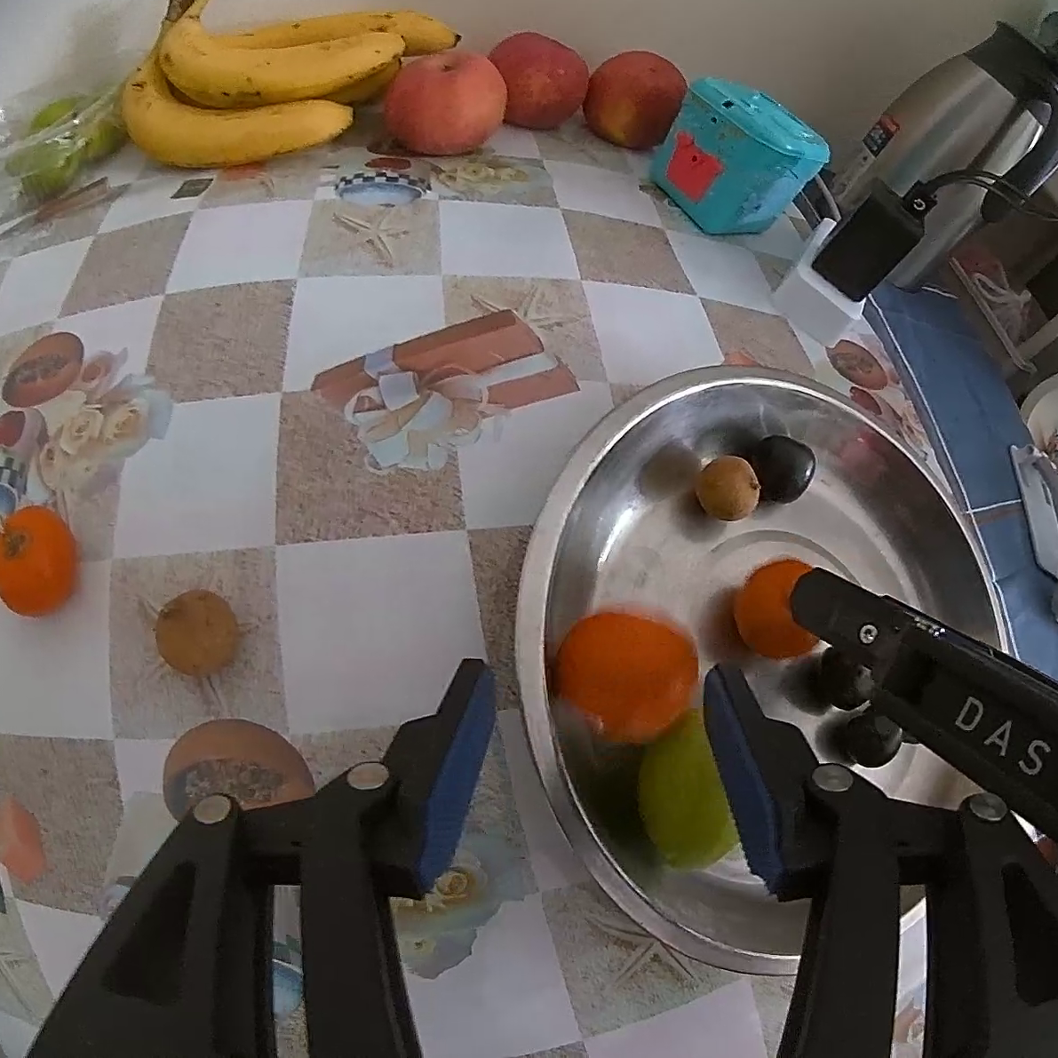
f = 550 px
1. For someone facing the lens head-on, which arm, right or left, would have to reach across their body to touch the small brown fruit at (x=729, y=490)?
right
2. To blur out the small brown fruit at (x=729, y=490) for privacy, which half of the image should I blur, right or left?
right
